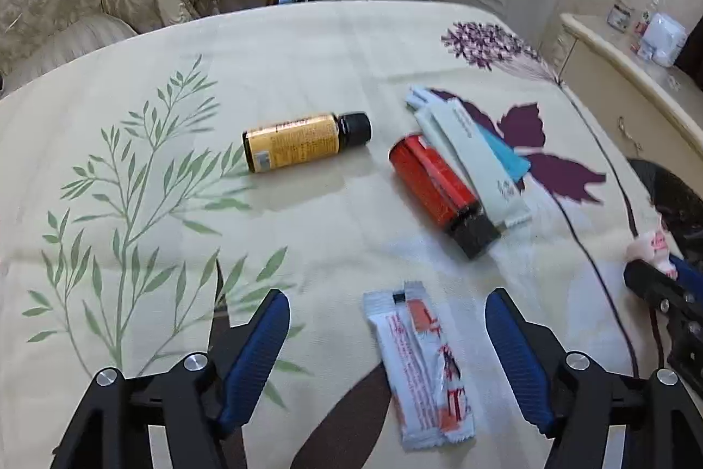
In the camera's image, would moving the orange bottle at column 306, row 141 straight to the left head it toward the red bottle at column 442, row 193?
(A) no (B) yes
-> (A)
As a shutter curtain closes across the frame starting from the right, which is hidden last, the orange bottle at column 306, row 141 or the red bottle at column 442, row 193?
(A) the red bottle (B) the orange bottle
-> (B)
